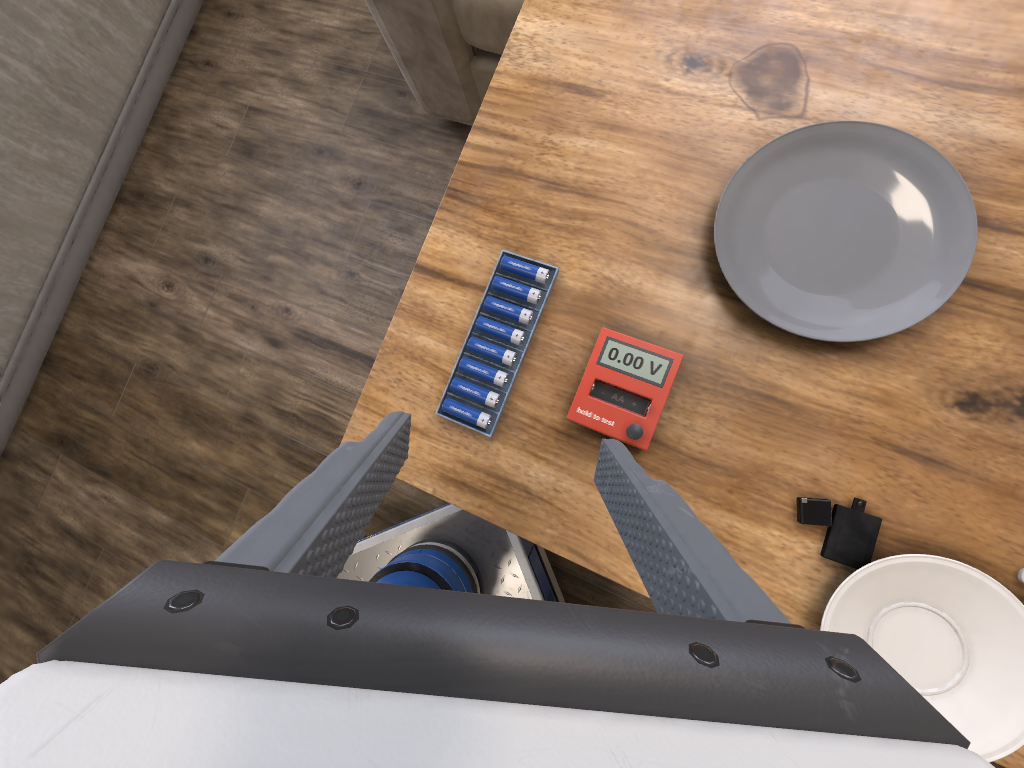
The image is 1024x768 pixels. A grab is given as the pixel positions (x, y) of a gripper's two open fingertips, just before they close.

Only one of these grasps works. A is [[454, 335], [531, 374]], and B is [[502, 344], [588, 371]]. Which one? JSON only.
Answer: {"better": "A", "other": "finger_hits_object"}

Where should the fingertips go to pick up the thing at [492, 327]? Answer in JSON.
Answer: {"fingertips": [[458, 327], [537, 356]]}

